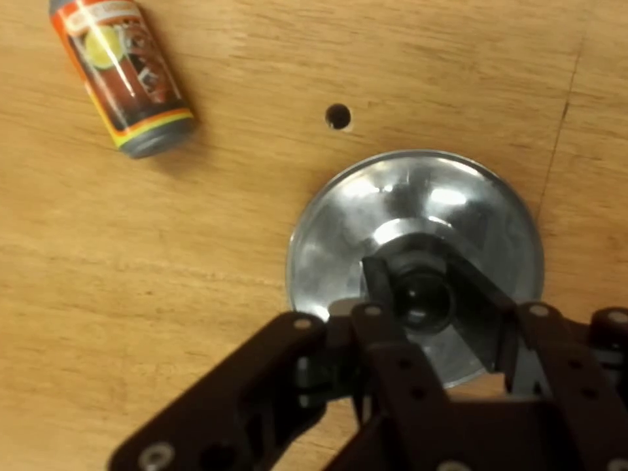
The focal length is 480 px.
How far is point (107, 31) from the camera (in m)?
0.156
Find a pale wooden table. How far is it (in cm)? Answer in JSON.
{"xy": [83, 295], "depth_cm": 21.0}
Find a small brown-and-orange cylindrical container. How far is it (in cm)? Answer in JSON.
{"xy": [125, 78], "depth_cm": 15.9}
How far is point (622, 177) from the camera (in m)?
0.174
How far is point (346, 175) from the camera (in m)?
0.176
